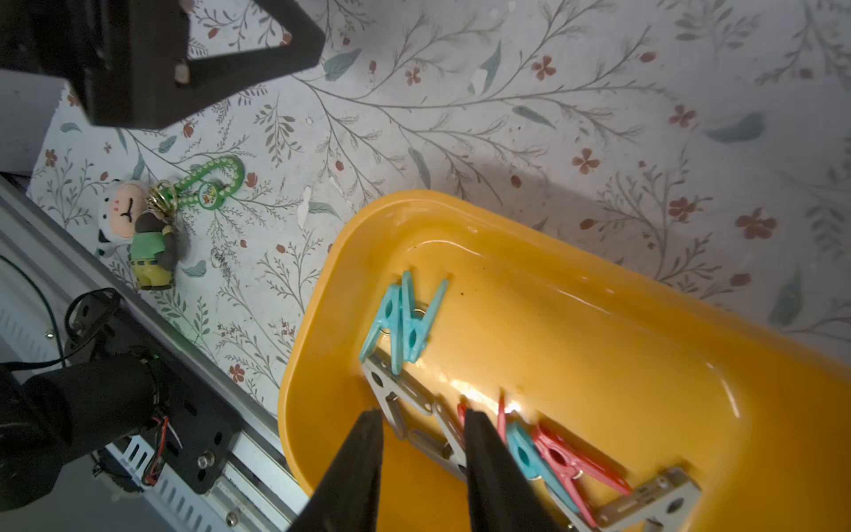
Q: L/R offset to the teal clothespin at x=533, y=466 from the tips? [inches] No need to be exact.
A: right by 3 in
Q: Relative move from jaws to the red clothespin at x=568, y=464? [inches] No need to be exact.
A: right by 3 in / down by 4 in / forward by 2 in
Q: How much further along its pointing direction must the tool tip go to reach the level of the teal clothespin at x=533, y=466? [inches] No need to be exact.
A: 2 in
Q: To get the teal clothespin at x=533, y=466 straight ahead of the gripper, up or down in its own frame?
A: down
